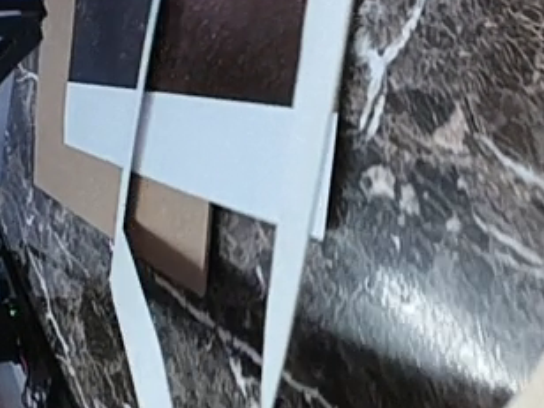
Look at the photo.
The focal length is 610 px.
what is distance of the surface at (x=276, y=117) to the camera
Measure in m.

0.251 metres or so.

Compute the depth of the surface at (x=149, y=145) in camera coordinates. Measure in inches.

Roughly 13.4 inches from the viewpoint.

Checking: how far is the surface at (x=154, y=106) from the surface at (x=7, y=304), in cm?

approx 35.3 centimetres

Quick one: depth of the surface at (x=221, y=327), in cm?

Estimated at 30.0 centimetres.

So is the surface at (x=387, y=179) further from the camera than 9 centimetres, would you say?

yes

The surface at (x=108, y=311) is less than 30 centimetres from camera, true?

no

